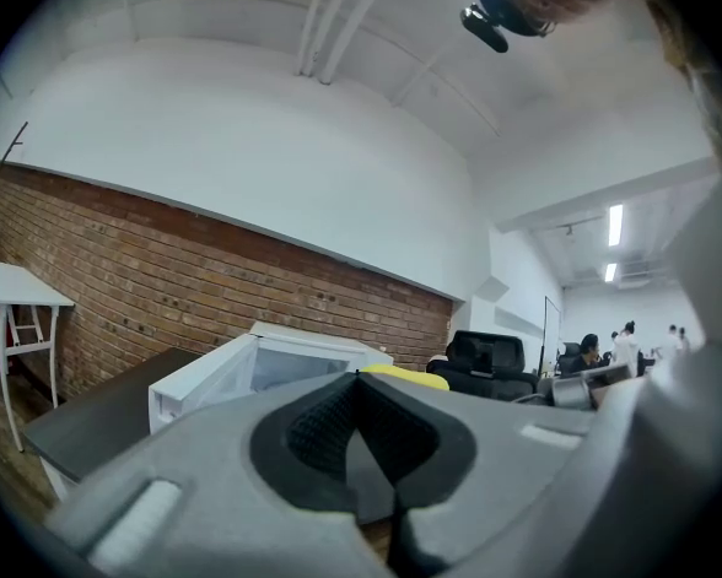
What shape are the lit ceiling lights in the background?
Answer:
Long, thin rectangles
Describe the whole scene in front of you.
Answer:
A wide fisheye view shows a grey gripper with a dark opening in the foreground, in a room with a brick lower wall and white upper wall. Behind the gripper are a dark-topped table, a white box-like object with a clear-looking panel, something yellow and a black office chair. On the right, several people can be seen further back under bright ceiling lights.
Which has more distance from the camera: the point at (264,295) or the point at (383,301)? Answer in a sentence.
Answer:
It's the point at (383,301).
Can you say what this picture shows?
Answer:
It shows an indoor workspace seen past a grey gripper, with a brick and white wall, furniture and a few people in the distance.
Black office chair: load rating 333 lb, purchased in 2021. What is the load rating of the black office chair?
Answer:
The black office chair has a load rating of 333 lb.
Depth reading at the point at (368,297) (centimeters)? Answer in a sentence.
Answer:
The point at (368,297) sits about 114.1 cm away.
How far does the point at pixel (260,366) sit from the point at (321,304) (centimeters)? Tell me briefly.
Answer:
45.5 cm or so.
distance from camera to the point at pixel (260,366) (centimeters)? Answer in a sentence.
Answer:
The depth is 63.4 cm.
